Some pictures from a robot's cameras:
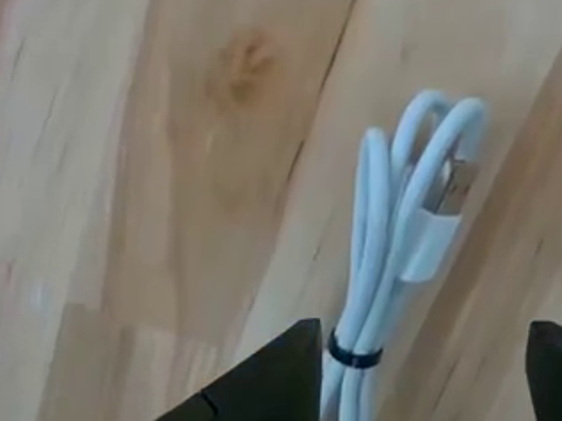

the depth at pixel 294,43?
12.2 cm
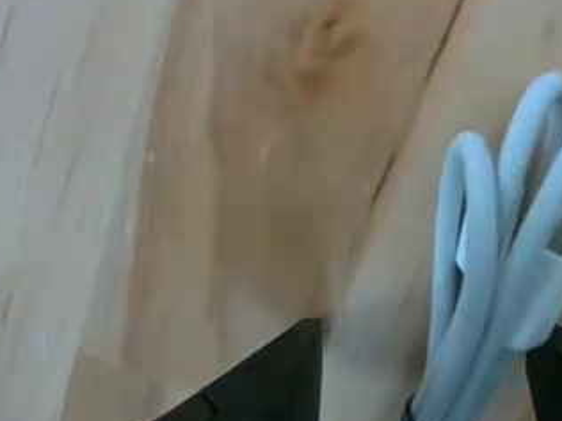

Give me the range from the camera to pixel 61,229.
10.1 cm
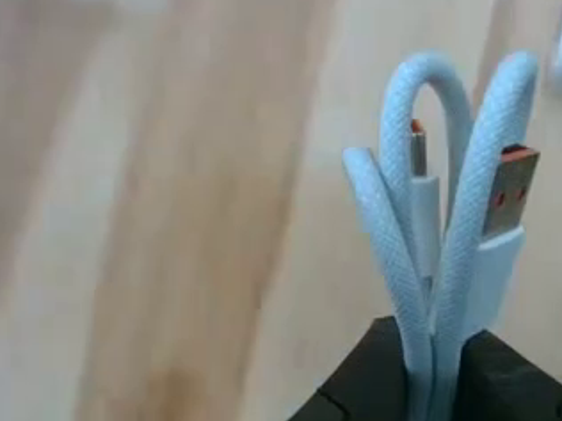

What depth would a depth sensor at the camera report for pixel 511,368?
7.7 cm
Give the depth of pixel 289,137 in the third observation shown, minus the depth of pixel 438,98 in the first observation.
3.3 cm
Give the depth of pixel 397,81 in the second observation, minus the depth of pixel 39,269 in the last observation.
-6.5 cm
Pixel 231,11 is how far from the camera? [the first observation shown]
12.1 cm
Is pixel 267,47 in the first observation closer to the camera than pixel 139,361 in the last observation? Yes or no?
yes
